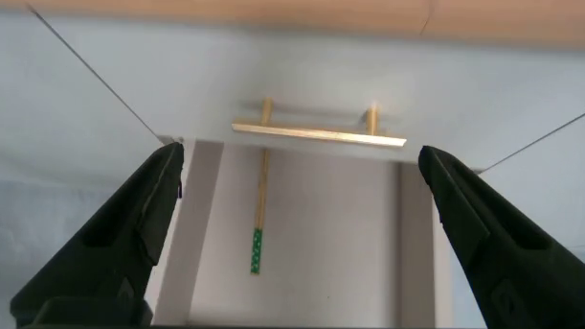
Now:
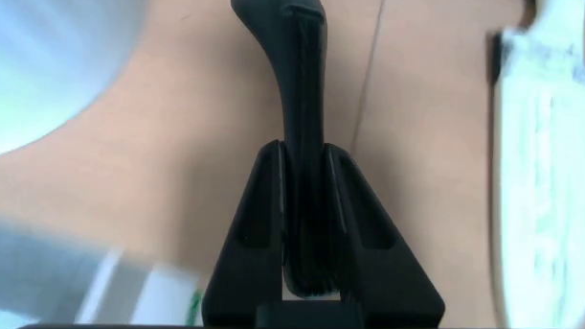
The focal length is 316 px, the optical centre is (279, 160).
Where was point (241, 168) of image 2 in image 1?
out of view
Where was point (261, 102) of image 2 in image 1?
out of view
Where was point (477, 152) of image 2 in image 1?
out of view
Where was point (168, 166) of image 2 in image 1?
out of view
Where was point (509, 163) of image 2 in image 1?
out of view
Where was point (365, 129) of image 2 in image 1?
out of view
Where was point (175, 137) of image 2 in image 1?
out of view
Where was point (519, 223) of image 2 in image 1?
out of view
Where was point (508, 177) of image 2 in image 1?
out of view
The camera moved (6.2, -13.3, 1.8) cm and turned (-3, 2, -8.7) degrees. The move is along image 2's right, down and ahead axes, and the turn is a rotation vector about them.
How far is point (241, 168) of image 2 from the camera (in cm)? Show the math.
In image 1: out of view, so can't triangulate
Estimated depth ≈ 16.4 cm
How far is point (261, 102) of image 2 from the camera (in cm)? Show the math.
In image 1: out of view, so can't triangulate
Estimated depth ≈ 17.5 cm
